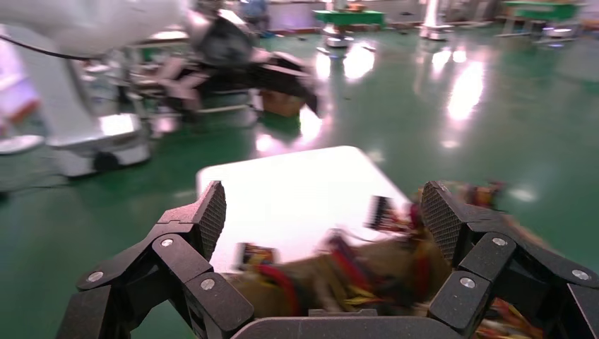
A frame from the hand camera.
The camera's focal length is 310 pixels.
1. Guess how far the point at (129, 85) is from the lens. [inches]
I'd estimate 112.1 in.
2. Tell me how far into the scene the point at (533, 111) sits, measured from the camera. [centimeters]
Its depth is about 290.1 cm.
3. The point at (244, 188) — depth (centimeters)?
It's 88.7 cm away.
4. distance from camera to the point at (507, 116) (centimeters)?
Maybe 284.4 cm.
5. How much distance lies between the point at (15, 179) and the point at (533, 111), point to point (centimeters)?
Just about 428.6 cm.
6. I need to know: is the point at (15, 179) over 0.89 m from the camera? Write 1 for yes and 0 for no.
1
